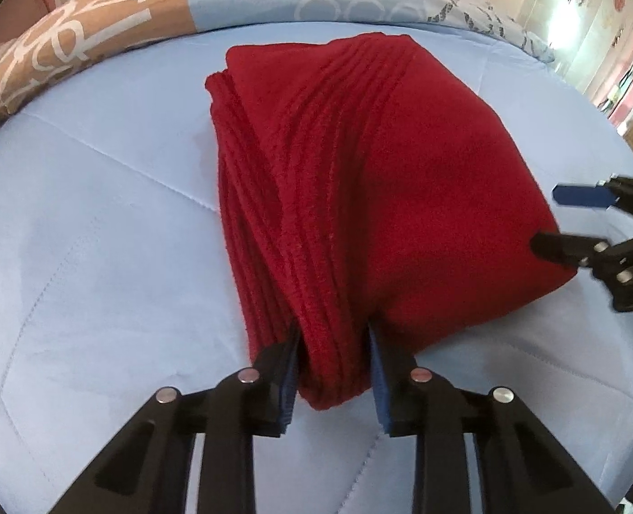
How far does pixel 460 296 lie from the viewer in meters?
0.12

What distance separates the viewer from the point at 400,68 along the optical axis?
0.15m

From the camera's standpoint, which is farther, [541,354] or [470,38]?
[470,38]

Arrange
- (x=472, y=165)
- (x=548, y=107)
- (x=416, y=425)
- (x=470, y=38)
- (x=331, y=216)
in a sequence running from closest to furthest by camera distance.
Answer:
1. (x=416, y=425)
2. (x=331, y=216)
3. (x=472, y=165)
4. (x=548, y=107)
5. (x=470, y=38)

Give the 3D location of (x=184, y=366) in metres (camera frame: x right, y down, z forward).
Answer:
(-0.072, 0.060, 0.131)

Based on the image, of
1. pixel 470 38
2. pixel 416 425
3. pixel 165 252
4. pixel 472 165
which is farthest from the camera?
pixel 470 38

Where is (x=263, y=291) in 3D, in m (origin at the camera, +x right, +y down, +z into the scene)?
(-0.024, 0.016, 0.124)

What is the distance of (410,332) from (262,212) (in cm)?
8.6

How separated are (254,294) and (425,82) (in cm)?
16.9

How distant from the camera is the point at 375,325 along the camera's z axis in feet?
0.35

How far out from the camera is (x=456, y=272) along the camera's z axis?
0.390ft

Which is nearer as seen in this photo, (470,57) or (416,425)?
(416,425)

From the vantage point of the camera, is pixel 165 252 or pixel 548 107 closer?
pixel 165 252

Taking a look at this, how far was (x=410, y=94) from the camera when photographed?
142 millimetres

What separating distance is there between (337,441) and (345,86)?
7.57 inches

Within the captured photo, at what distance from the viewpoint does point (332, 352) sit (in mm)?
100

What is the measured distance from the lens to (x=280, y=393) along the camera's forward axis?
0.07 m

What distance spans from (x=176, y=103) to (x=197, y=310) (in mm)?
233

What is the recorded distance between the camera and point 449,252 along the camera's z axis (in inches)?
4.69

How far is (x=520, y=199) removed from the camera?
5.14 inches

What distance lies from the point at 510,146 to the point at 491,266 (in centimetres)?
9.1

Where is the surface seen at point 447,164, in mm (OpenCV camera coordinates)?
(71, -50, 133)

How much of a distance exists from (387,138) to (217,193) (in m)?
0.12
